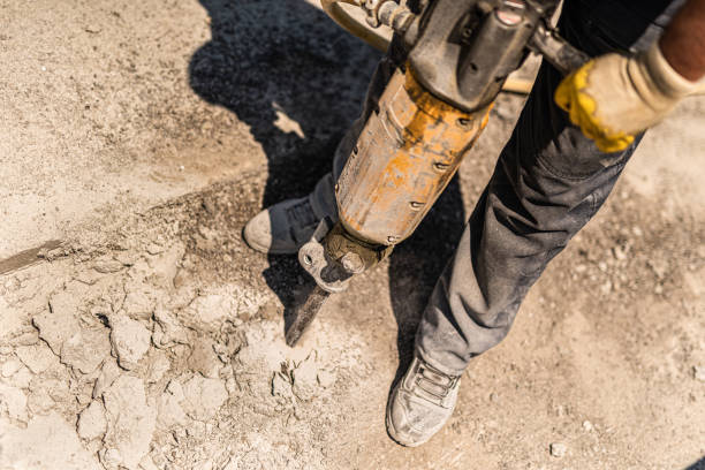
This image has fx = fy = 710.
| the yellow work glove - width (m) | 0.13 |
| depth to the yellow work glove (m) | 1.01 |
